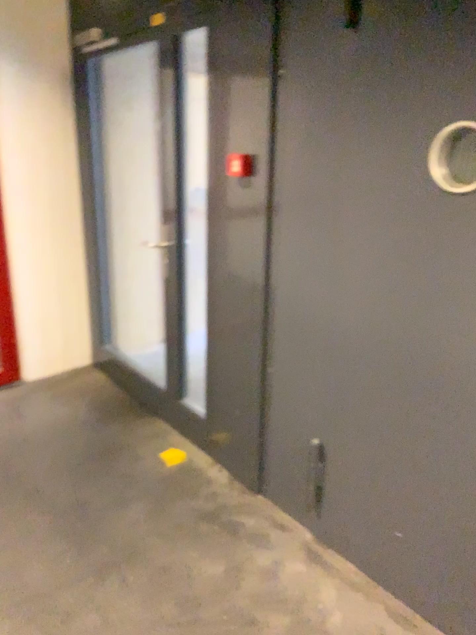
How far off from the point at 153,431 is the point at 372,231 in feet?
5.92

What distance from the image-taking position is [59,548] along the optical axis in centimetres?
213

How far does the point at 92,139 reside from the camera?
3418 mm

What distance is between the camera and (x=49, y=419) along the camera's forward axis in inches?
122

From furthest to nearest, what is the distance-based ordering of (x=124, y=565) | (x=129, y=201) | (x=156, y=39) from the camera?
1. (x=129, y=201)
2. (x=156, y=39)
3. (x=124, y=565)

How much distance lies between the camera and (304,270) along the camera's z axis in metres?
2.09

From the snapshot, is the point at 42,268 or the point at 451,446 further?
the point at 42,268

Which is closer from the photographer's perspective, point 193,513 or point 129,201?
point 193,513

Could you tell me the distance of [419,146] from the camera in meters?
1.60

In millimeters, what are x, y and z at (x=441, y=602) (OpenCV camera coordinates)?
(690, 986, 1807)

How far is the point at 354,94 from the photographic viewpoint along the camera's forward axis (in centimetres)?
177

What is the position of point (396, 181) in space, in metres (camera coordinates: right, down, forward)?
(0.50, -0.41, 1.69)

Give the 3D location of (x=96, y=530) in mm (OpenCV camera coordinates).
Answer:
(-586, 920, 2236)

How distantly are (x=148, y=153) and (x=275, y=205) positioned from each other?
1.93 m

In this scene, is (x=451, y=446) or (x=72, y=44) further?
(x=72, y=44)

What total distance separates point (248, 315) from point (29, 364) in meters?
1.92

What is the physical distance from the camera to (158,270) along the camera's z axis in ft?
13.3

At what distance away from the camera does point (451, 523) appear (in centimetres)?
172

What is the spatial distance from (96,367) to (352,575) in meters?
2.35

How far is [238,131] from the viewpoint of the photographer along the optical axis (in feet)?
7.37

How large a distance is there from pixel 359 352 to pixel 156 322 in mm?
2461

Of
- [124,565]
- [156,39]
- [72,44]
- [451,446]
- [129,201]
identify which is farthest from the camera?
[129,201]

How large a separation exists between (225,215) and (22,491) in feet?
5.17
